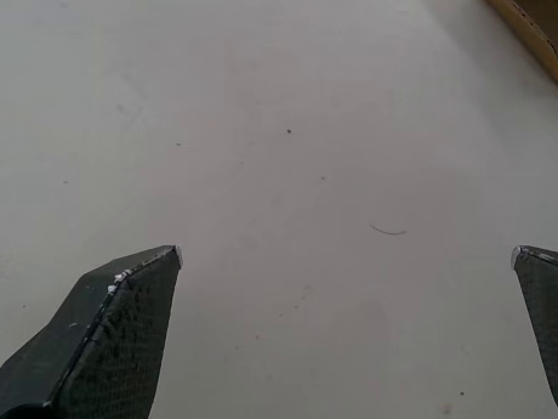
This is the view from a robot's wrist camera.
Would point [385, 407] be farther from the viewpoint than point [546, 296]? True or false?

true

Now determine: point [326, 105] or point [69, 182], which is farther from the camera?

point [326, 105]

Does the camera see point [349, 392] from a shorter distance than point [471, 30]? True or false?

true

How much distance lies between point [404, 388] and point [69, 182], point to point (cm)?

10

Give me the range from the camera to point [404, 388]. I need it in cm.

11

Between point [546, 296] and point [349, 392], what's the distance (cm)?

5

